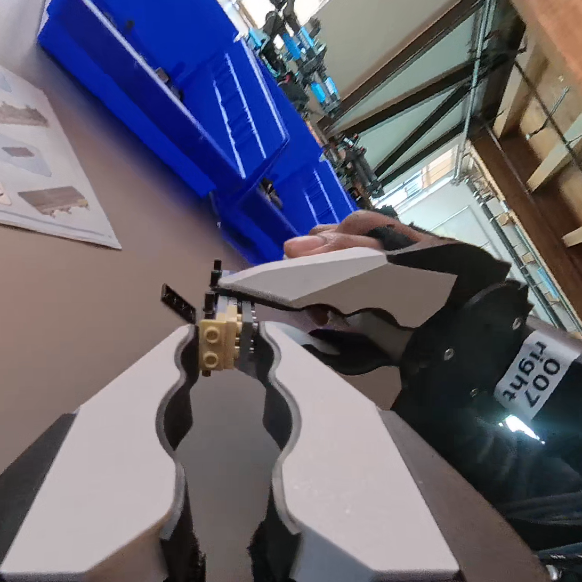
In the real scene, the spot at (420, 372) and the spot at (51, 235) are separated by 8.0 in, point to point.
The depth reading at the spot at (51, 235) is 8.9 in.
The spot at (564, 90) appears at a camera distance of 229.3 in.
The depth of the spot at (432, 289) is 7.6 in.
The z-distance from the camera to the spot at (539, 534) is 11.9 in.
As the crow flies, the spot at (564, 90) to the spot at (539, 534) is 259.3 in.
